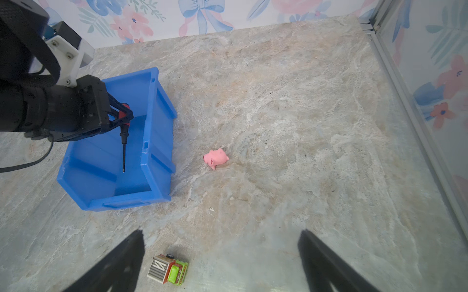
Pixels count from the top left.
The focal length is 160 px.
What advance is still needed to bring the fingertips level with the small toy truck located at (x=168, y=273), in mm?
80 mm in the pointing direction.
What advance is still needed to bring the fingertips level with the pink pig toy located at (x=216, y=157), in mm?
215 mm in the pointing direction.
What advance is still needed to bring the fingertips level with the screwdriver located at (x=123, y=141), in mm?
215 mm in the pointing direction.
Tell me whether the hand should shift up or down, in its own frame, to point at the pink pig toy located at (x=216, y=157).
It's down.
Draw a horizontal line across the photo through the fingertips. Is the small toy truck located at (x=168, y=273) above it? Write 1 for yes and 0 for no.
0.
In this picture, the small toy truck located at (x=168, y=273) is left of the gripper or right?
Looks like left.
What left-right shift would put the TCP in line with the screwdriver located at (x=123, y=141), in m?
Best guess: 0.18 m to the left.
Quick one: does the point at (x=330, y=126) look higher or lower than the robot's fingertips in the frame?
The point at (x=330, y=126) is higher in the frame.
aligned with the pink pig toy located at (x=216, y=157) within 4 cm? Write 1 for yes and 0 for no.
0
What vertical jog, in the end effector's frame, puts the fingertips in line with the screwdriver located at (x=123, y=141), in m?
It's 0.04 m down.
